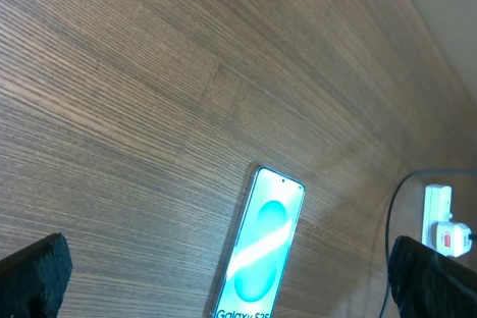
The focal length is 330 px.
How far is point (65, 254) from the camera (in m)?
0.094
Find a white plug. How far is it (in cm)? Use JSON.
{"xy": [453, 231], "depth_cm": 50.1}
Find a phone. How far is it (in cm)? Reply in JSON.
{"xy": [258, 260], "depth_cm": 30.6}
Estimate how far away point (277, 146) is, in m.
0.329
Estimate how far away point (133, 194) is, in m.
0.238
